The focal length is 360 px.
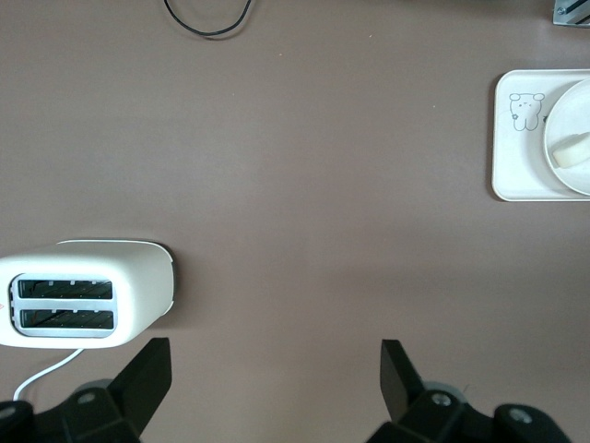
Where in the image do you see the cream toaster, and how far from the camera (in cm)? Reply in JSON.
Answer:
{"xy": [83, 295], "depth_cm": 50.2}

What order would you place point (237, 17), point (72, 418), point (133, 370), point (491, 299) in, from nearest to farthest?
point (72, 418) < point (133, 370) < point (237, 17) < point (491, 299)

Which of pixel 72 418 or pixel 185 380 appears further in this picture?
pixel 185 380

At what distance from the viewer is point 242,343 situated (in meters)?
0.648

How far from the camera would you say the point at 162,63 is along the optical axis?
608 mm

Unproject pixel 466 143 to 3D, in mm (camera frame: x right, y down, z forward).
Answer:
(295, -143, 620)

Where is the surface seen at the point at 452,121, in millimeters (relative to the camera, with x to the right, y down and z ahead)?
(268, -181, 617)

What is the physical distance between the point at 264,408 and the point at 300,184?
1.367 ft

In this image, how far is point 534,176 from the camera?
62.4 centimetres

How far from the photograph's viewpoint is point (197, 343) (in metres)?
0.648

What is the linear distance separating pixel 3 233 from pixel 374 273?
26.25 inches

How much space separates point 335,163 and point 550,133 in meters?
0.379

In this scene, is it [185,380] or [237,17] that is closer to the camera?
[237,17]

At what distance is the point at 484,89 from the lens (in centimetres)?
61.3

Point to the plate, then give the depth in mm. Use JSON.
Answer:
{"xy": [564, 116], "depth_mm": 610}

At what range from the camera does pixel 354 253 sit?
2.084ft

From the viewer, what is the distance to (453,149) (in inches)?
24.45

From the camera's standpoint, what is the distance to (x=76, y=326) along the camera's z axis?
0.505 meters

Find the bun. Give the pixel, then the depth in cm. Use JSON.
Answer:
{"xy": [572, 148], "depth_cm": 59.6}

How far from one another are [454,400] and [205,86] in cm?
62.0
